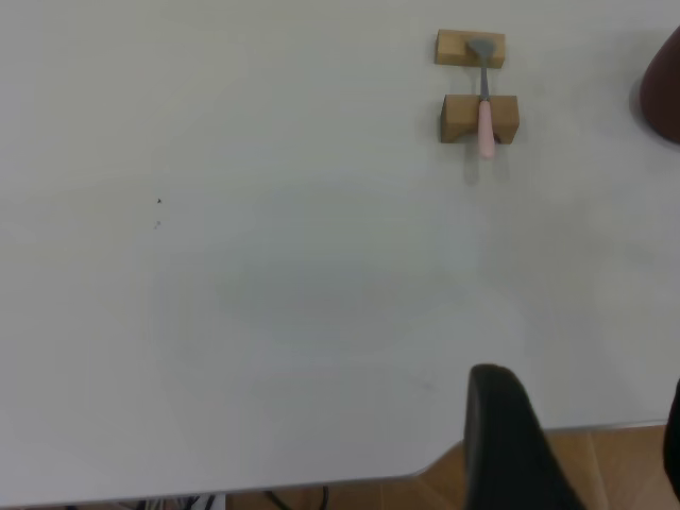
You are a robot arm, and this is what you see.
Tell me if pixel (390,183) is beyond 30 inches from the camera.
no

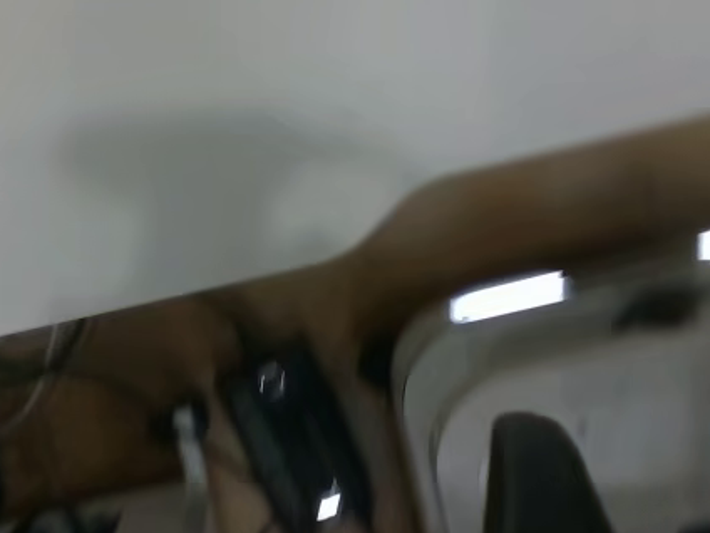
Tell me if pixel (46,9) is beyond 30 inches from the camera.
no

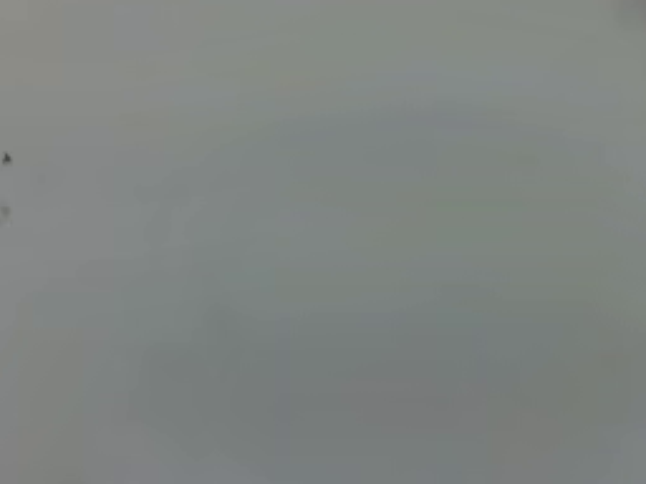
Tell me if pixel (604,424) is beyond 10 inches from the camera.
yes

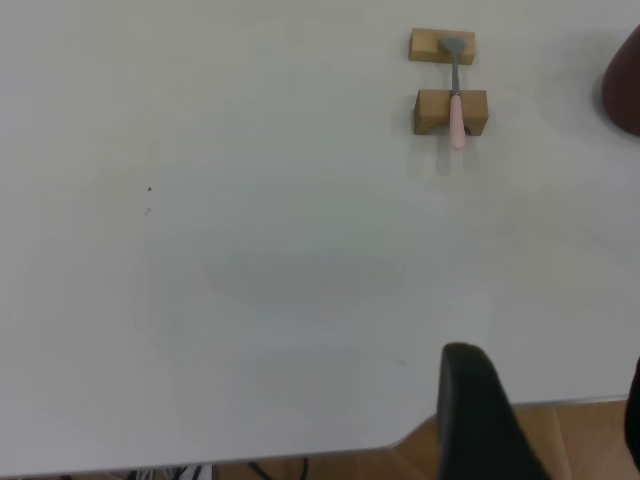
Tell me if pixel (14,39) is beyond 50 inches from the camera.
no

